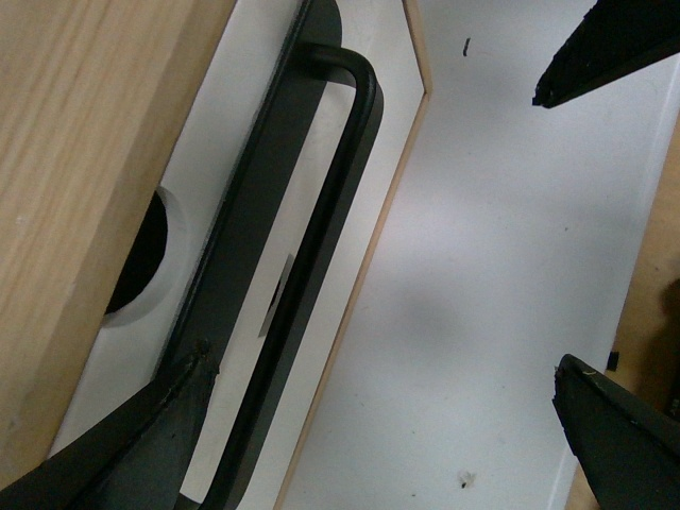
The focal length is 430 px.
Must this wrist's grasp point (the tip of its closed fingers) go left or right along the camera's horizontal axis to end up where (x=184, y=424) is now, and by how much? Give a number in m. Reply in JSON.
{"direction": "left", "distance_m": 0.041}

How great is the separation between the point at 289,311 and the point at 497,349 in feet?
0.61

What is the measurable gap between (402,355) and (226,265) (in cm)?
17.9

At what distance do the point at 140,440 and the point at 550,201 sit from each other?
0.28 meters

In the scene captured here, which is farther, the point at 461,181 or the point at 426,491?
the point at 461,181

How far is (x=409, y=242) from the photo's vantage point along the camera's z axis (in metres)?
0.30

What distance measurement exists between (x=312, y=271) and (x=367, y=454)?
19.8 centimetres

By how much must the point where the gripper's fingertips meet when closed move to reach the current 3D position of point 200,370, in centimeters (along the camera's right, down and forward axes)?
(-4.0, 0.3, -0.8)

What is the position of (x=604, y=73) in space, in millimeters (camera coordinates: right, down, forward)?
(69, -49, 110)

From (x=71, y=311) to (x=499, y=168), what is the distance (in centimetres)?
27.0

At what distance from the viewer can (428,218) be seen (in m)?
0.30

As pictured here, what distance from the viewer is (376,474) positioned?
277mm

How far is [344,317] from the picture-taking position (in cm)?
29.9

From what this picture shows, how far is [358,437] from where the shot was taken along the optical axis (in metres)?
0.28

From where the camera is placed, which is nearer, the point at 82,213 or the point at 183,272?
the point at 82,213

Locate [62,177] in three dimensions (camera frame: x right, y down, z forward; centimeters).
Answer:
(-6.2, -1.9, 9.4)

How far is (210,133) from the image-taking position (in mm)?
122

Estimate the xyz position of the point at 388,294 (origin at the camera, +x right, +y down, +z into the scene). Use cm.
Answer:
(3.4, 2.4, 29.8)

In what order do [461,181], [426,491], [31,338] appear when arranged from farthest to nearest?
[461,181]
[426,491]
[31,338]

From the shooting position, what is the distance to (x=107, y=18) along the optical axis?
0.311 ft

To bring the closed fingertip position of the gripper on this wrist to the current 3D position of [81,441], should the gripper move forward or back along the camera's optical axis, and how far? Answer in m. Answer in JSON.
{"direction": "back", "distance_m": 0.031}

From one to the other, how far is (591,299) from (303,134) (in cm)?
20.6

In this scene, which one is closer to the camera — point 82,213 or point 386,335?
point 82,213

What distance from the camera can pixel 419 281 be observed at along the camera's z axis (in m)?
0.29

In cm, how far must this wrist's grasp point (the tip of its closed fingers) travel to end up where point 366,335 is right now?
19.9

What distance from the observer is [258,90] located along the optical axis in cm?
13.4

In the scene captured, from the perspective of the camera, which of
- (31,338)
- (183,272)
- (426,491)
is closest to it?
(31,338)
